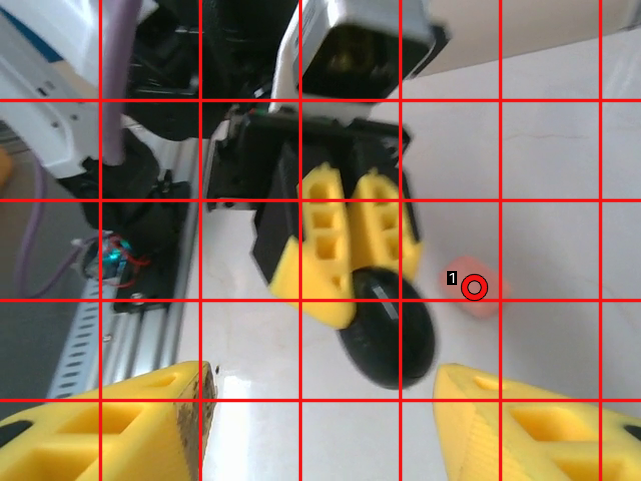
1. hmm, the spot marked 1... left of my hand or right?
Easy: right.
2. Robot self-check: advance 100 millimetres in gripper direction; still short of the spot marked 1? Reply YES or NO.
YES
